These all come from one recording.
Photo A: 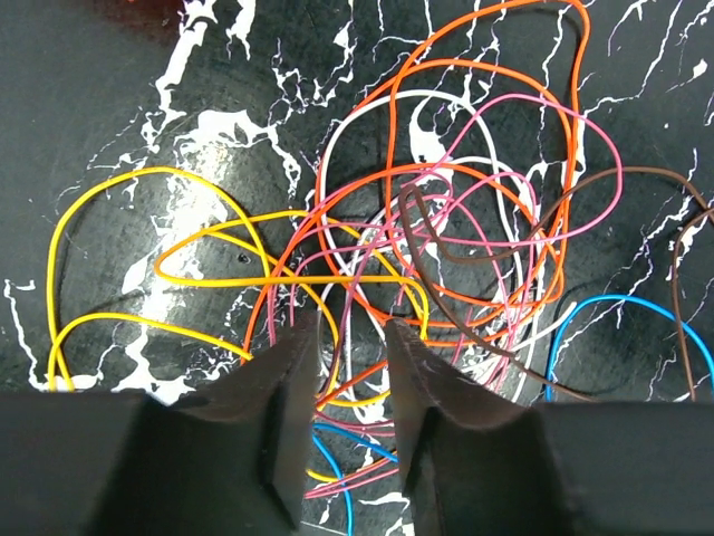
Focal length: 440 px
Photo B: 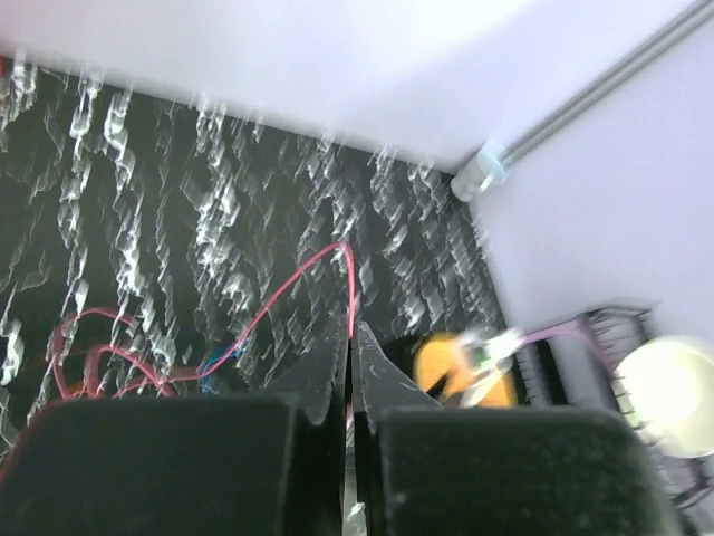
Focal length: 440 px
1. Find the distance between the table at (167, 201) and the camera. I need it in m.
0.599 m
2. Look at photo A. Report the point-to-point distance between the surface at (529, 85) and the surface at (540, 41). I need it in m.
0.017 m
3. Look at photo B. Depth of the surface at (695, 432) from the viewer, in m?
0.604 m
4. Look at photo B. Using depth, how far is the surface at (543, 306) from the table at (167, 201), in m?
0.734 m
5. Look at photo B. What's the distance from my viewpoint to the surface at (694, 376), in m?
0.630 m
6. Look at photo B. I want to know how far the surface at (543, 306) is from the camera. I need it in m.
0.899 m
